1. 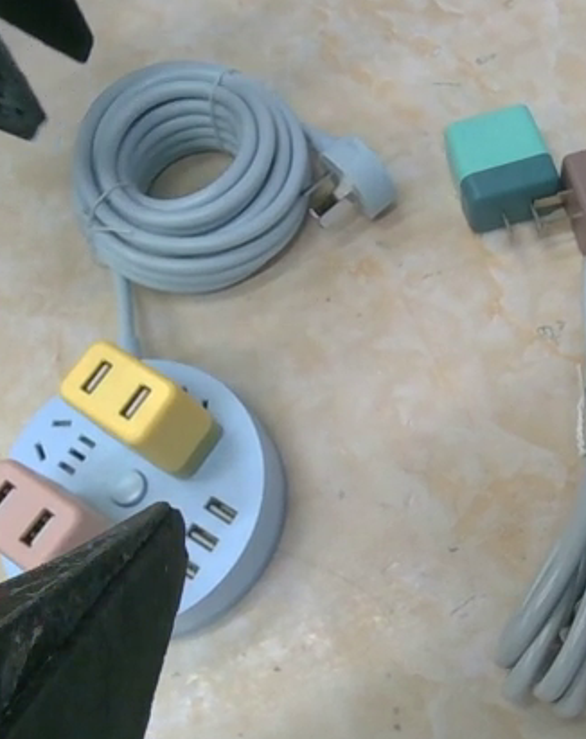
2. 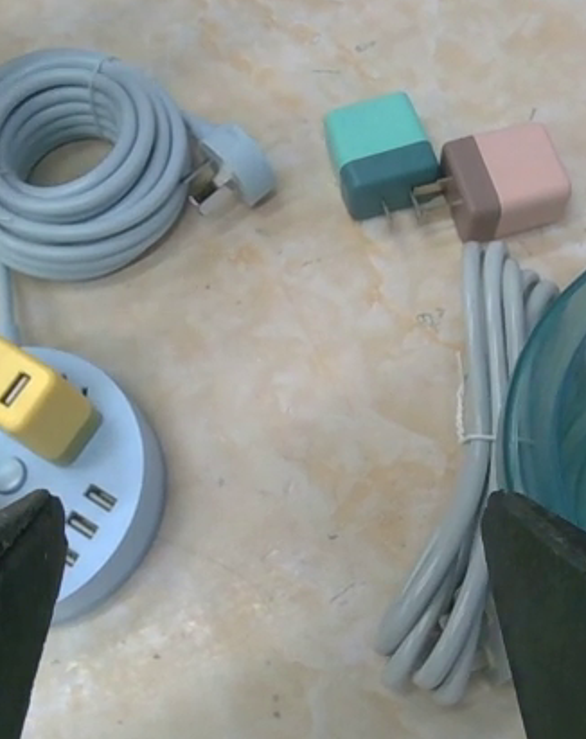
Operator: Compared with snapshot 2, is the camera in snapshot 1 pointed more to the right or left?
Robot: left
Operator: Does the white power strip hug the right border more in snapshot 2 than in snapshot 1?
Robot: no
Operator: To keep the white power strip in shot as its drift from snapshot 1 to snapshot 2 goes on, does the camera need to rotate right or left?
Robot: left
